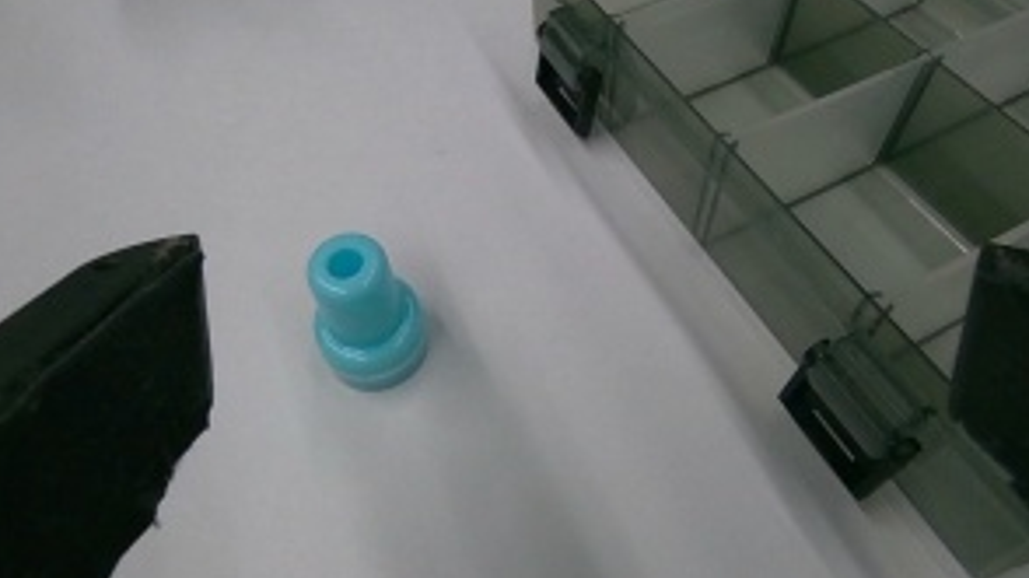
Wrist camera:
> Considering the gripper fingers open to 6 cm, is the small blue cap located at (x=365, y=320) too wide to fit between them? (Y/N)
N
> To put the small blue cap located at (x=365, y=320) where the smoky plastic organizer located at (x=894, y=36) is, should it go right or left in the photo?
right
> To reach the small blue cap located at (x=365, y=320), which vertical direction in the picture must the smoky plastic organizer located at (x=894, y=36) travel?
down
